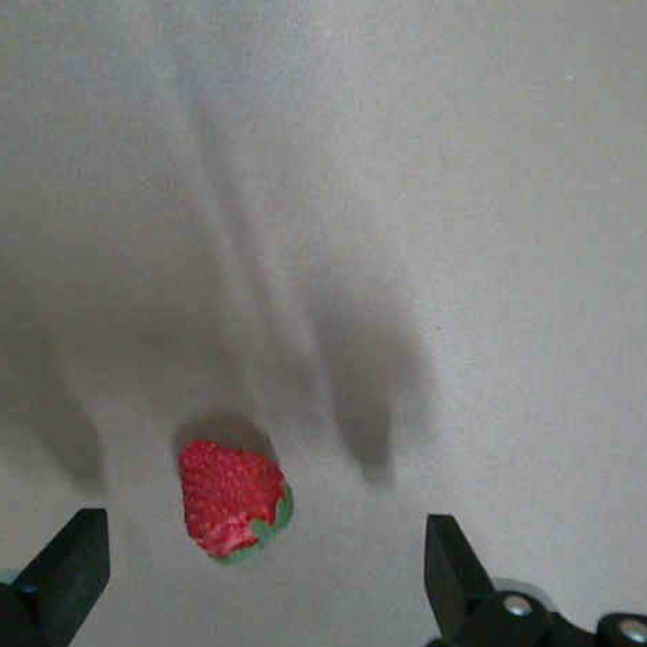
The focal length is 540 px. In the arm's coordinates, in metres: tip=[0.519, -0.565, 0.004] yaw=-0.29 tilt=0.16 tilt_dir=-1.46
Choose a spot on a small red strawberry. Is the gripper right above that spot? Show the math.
Small red strawberry: pixel (237, 494)
Going straight down, the gripper lands at: (268, 524)
Gap right in the picture ≈ -0.008 m
Gap up in the picture ≈ 0.024 m
Picture right, in the arm's axes = (cos(yaw), sin(yaw)) = (cos(-0.29), sin(-0.29)) = (0.958, -0.286)
Picture up, in the arm's axes = (-sin(yaw), cos(yaw)) = (0.286, 0.958)
Move = gap right * picture right + gap up * picture up = -0.008 * (0.958, -0.286) + 0.024 * (0.286, 0.958) = (-0.001, 0.025) m
Target = tip + move = (0.519, -0.565) + (-0.001, 0.025) = (0.518, -0.540) m
Distance to move = sqrt((-0.001)^2 + 0.025^2) = 0.025 m
Lined up (within 0.02 m)? 0.025 >= 0.02, so no
